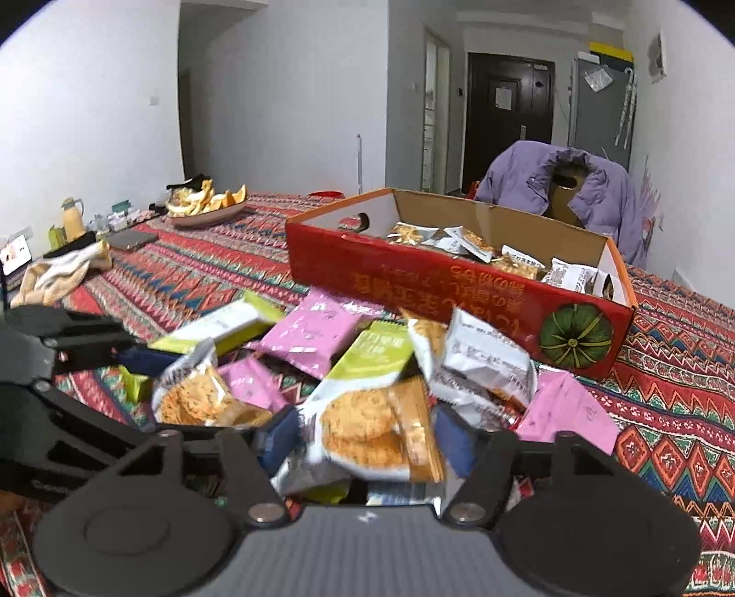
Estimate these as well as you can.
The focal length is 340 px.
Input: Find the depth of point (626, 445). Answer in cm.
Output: 17.6 cm
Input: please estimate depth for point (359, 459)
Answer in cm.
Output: 12.5 cm
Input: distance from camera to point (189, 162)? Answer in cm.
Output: 371.2 cm
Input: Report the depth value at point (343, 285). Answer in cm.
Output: 32.7 cm
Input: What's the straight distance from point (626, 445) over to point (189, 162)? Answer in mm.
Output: 4970 mm
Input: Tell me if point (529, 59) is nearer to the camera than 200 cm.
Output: no
